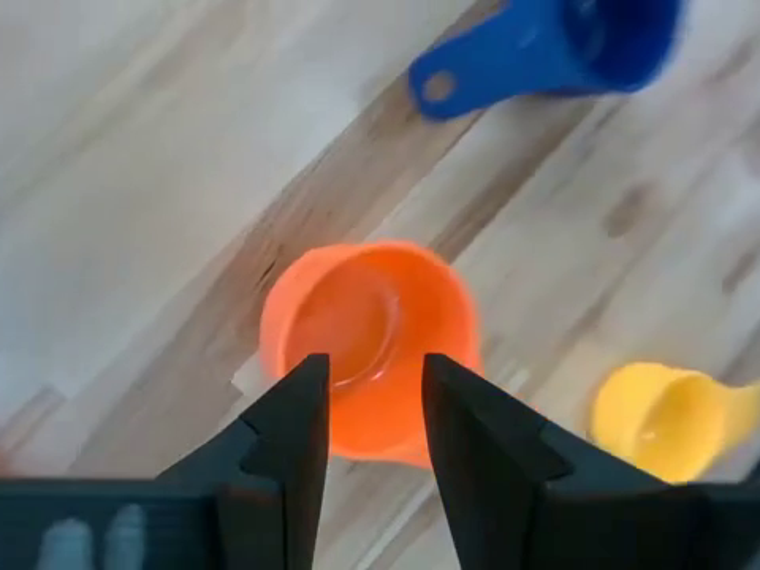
If a robot asked for the item further right, in the camera's view, chose wrongly, which did it take, the orange cup at (x=369, y=303) or the dark blue cup at (x=562, y=54)? -> the orange cup
Would cropping away the right half of the photo leave the yellow cup at (x=672, y=418) in it? -> no
If a cloth is pulled across the picture starting from the left edge, which gets covered first: the orange cup at (x=369, y=303) or the dark blue cup at (x=562, y=54)? -> the orange cup
Sorting items by how far they are from the camera, farthest first, does the dark blue cup at (x=562, y=54) come after the yellow cup at (x=672, y=418)? -> yes
With equal real widths, which would appear wider in the image: the dark blue cup at (x=562, y=54) or the yellow cup at (x=672, y=418)? -> the dark blue cup
